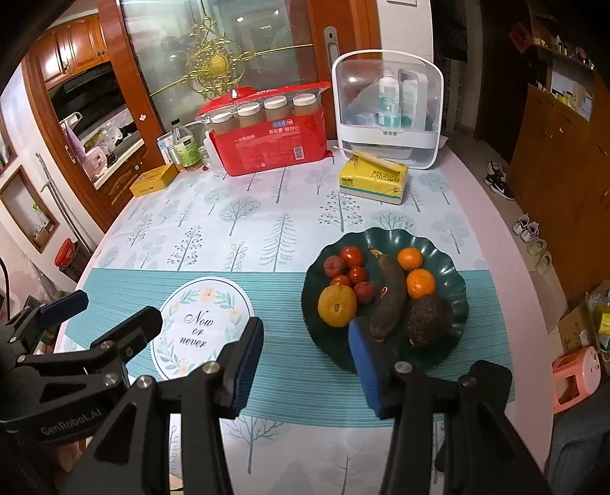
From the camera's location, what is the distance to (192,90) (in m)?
0.559

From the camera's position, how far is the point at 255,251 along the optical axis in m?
0.415

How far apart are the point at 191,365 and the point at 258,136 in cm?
50.5

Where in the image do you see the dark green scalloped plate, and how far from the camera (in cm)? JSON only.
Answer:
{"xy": [450, 267], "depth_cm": 30.5}

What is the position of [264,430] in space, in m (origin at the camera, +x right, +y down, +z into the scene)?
(-0.051, 0.212, 0.233)

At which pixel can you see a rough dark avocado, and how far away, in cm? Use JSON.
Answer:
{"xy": [429, 319], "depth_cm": 23.5}

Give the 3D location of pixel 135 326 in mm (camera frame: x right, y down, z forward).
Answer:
(-91, 34, 96)

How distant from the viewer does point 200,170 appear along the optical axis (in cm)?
67.7

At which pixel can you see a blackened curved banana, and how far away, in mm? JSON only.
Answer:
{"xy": [390, 295], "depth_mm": 275}

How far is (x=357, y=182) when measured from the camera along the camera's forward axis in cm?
44.1

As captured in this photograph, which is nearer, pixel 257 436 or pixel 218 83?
pixel 257 436

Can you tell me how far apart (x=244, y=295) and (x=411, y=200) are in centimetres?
37.7

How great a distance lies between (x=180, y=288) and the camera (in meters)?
0.388

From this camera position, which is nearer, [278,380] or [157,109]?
[278,380]

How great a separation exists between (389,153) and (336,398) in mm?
526

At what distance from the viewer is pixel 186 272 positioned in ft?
1.347

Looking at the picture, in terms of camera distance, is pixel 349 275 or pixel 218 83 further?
pixel 218 83

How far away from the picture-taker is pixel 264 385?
0.271 m

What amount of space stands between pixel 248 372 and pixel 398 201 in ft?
1.421

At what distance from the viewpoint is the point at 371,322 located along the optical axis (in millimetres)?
253
